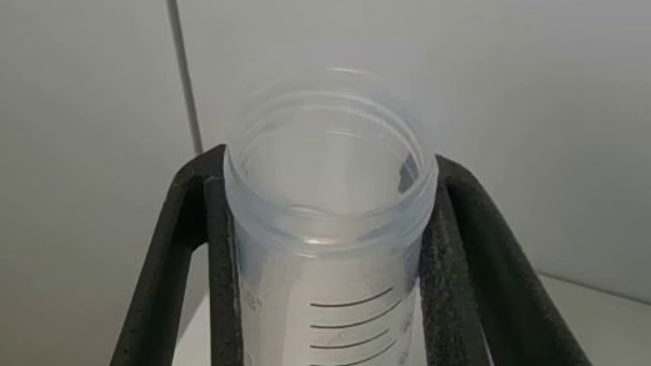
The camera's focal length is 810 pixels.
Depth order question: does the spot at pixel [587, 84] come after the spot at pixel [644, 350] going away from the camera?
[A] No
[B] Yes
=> A
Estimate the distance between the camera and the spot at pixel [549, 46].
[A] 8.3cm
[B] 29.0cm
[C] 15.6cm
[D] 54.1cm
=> B
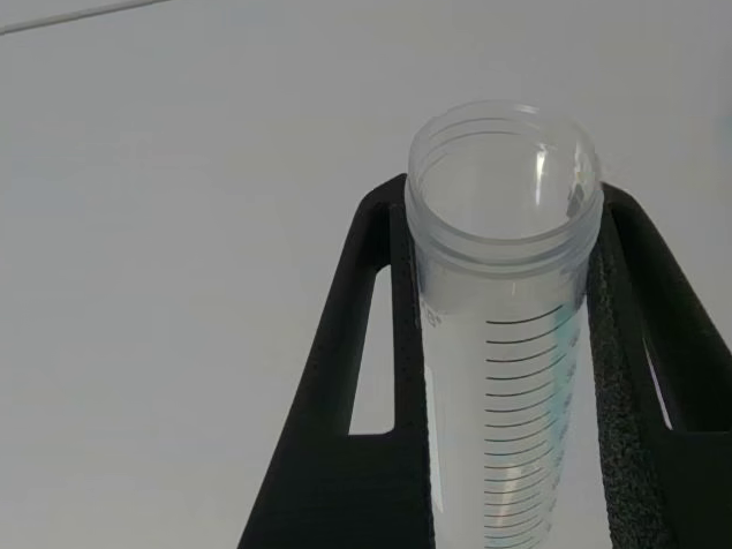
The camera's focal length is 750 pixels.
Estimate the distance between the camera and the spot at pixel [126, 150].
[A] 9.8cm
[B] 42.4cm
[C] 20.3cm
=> B
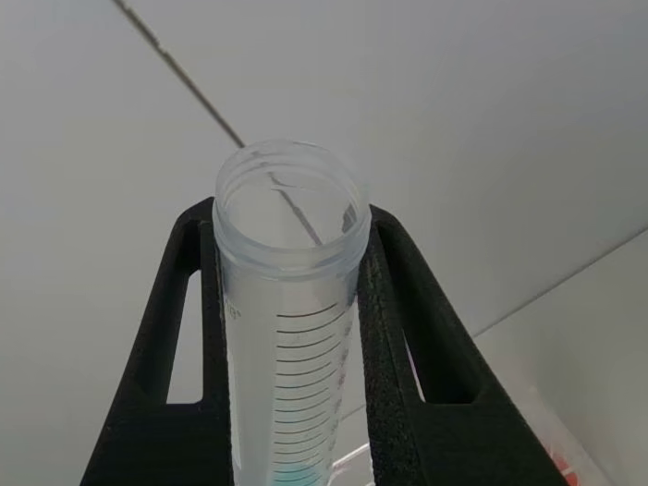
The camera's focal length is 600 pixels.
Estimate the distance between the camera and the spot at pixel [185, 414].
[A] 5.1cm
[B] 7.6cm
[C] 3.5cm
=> B
